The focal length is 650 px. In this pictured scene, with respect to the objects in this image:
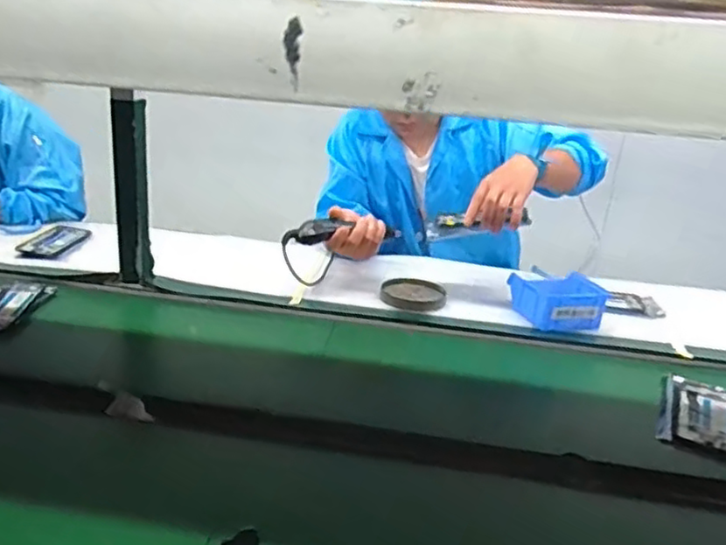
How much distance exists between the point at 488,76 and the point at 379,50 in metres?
0.05

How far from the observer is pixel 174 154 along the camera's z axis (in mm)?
2103

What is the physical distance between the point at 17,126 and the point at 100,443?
694 millimetres

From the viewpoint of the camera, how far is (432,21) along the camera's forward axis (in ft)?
0.99

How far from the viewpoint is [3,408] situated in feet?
3.18

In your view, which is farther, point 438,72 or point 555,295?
point 555,295

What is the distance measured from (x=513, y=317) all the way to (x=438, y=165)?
1.286 feet

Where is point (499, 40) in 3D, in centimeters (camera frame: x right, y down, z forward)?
(6.2, -10.6, 30.3)

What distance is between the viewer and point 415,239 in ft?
4.61

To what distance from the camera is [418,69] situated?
310 millimetres

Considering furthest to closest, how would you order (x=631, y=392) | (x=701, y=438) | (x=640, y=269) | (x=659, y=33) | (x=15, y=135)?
1. (x=640, y=269)
2. (x=15, y=135)
3. (x=631, y=392)
4. (x=701, y=438)
5. (x=659, y=33)

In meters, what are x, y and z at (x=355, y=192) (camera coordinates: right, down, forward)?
(-0.017, -0.172, 1.398)

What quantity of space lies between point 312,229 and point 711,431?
2.064 ft

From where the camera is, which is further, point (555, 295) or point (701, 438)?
point (555, 295)

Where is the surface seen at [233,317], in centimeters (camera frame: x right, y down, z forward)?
(-21.7, 7.5, 108.9)

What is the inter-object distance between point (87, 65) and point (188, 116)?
5.984ft

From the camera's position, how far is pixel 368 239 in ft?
3.69

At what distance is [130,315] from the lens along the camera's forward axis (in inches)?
41.67

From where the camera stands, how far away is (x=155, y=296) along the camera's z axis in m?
1.11

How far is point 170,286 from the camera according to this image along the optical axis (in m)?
1.11

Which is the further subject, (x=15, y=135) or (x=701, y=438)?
(x=15, y=135)

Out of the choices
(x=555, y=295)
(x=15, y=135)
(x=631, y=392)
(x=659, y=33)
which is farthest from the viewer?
(x=15, y=135)

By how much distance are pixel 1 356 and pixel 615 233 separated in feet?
7.75
